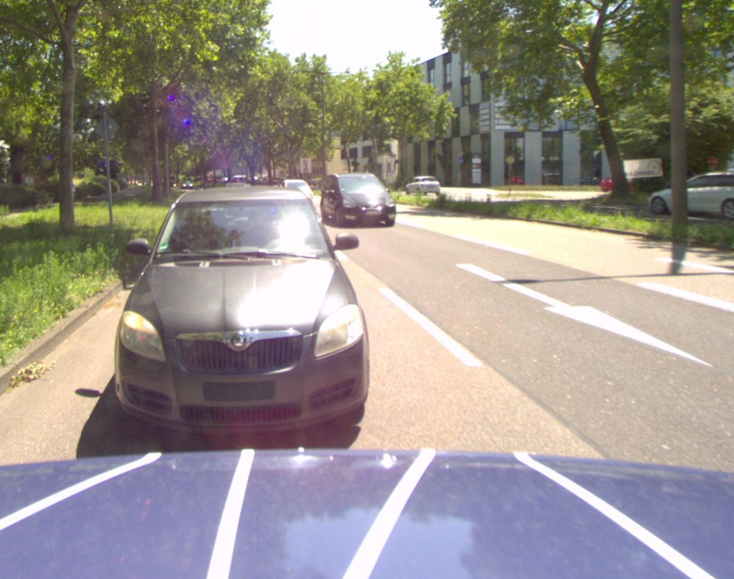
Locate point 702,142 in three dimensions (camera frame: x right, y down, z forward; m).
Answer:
(21.57, -10.16, 40.04)

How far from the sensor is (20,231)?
13547 mm

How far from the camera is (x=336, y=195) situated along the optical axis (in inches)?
701

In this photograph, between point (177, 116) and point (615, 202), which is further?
point (177, 116)

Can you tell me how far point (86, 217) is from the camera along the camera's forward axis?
59.2 ft

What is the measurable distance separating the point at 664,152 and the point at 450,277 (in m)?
35.9

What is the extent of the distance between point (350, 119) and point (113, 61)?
51663 millimetres

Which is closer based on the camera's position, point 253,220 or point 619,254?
point 253,220

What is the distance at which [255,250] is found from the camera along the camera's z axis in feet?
15.6

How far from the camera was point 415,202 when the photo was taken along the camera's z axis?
2864 centimetres

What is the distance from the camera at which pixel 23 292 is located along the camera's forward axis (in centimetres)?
635

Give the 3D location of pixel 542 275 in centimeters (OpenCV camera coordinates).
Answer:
(267, -31, 955)

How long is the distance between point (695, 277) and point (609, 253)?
258 cm

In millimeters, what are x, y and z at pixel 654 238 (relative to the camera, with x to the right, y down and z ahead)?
(6049, -1265, 13369)

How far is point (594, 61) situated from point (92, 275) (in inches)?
1090

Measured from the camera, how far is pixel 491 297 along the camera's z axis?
809 cm

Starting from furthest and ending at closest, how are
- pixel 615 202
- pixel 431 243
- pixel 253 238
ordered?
pixel 615 202 > pixel 431 243 > pixel 253 238

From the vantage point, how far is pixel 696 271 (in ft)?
33.5

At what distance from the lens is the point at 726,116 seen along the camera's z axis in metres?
37.7

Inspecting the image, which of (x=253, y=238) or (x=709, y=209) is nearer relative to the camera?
(x=253, y=238)

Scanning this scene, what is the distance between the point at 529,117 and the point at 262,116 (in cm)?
3431

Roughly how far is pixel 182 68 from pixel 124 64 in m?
15.4

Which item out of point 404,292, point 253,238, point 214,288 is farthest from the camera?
point 404,292
